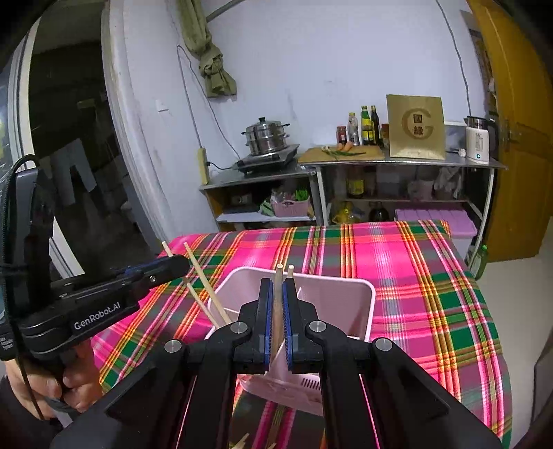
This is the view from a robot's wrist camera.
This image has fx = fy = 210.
[request] How far into the scene is pixel x=181, y=347, counting from the camera?
[reply] 0.07 metres.
[request] Need the closer of pixel x=366, y=125 and the pink holder seen at x=359, y=293 to the camera.
[reply] The pink holder seen at x=359, y=293.
[request] Is it the case that pixel x=224, y=160 is closer to the camera than pixel x=324, y=175? Return a boolean.
[reply] False
[request] How far does pixel x=365, y=180 lie from the point of view of this shot?
[reply] 1.25 metres.
[request] Find the distance between pixel x=399, y=213 and the camera.
[reply] 1.15 metres.
[request] Kindly provide the distance between the pink holder seen at x=359, y=293 and pixel x=366, y=125.
[reply] 1.30 metres.
[request] Looking at this photo, what's the depth of pixel x=297, y=112?
[reply] 1.28 metres.
